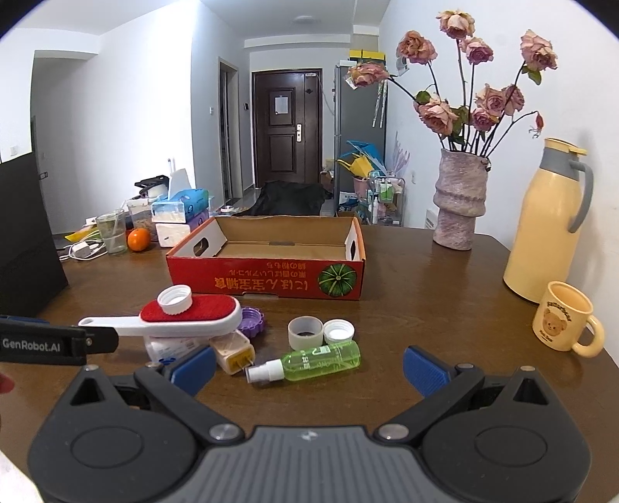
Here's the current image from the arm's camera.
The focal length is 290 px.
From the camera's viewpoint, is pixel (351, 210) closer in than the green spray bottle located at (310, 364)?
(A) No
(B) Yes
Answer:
(A)
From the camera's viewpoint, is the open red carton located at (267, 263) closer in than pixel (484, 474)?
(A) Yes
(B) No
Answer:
(B)
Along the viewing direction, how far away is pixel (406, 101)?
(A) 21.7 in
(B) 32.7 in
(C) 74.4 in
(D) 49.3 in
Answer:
(C)
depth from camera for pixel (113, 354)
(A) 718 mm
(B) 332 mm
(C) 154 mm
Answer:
(B)
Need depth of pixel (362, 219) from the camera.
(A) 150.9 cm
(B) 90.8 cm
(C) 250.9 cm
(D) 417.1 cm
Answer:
(C)
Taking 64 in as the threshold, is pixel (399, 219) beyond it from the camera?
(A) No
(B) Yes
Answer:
(B)
